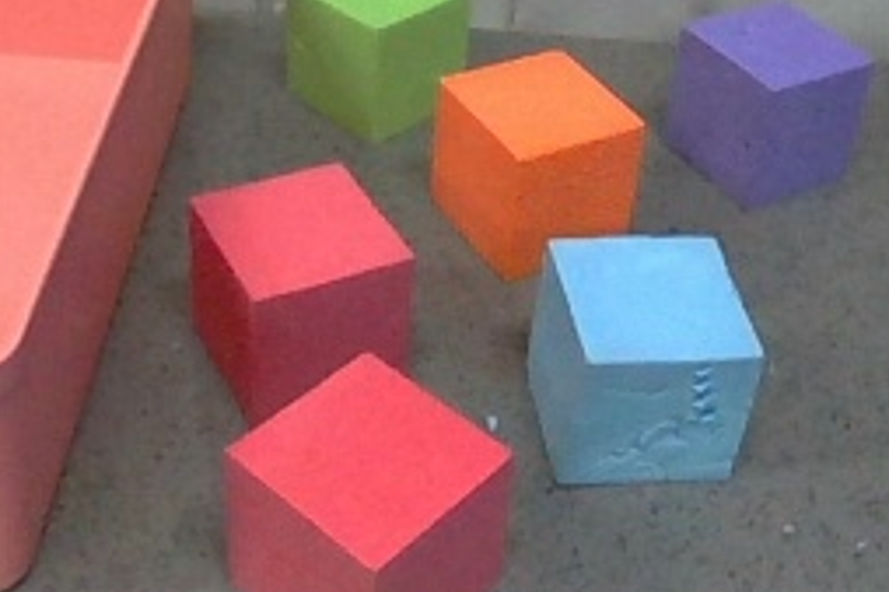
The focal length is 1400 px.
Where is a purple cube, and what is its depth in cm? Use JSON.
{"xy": [764, 96], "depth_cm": 57.2}
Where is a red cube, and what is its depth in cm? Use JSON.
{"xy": [369, 499], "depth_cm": 37.7}
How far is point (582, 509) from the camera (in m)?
0.454
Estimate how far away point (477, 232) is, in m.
0.561
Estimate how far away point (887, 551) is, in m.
0.446
